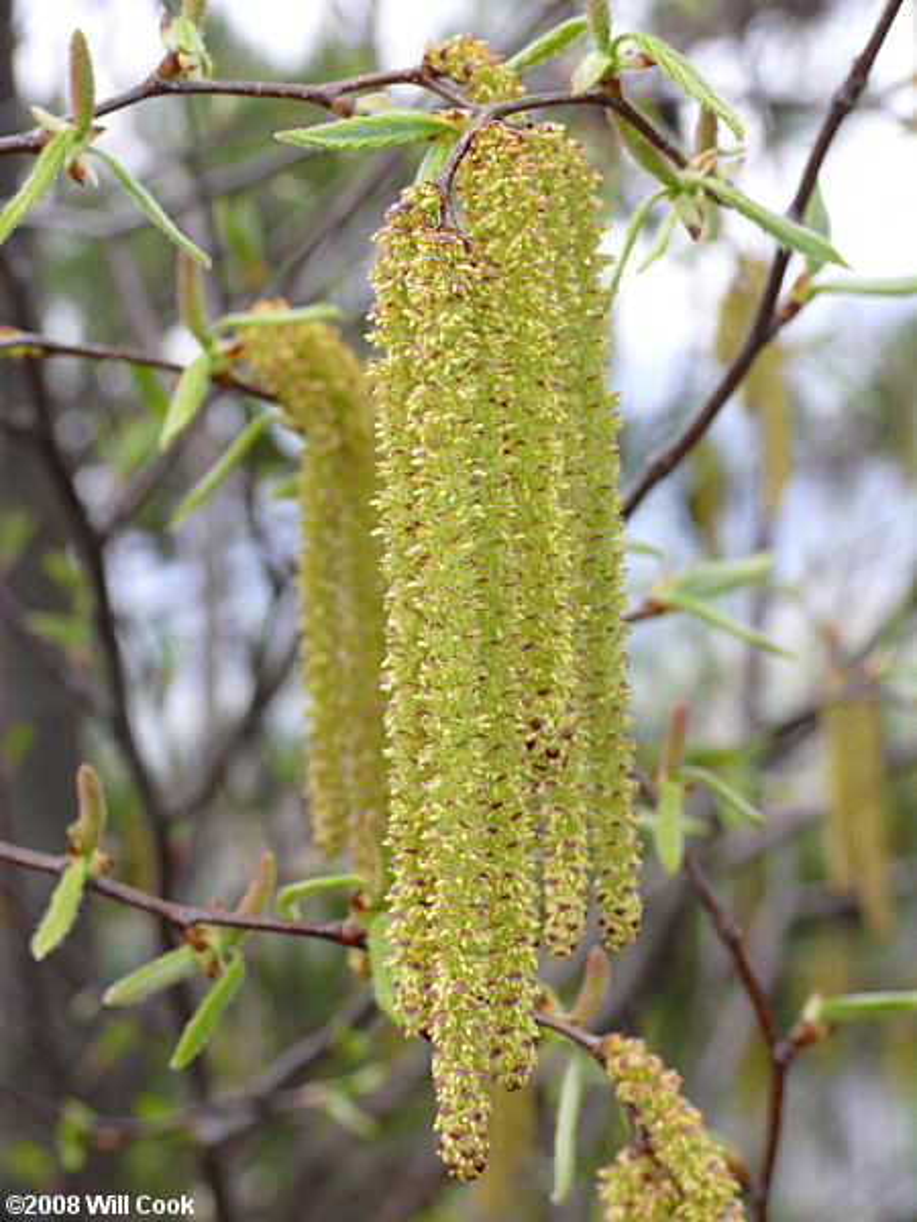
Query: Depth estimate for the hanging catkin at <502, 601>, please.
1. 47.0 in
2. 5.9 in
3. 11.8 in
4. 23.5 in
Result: 2
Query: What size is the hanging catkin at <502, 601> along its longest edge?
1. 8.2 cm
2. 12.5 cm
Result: 1
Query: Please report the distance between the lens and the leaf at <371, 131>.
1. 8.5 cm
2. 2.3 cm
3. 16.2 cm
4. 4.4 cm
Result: 3
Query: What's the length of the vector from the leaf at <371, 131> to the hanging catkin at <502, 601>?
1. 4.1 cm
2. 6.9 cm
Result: 1
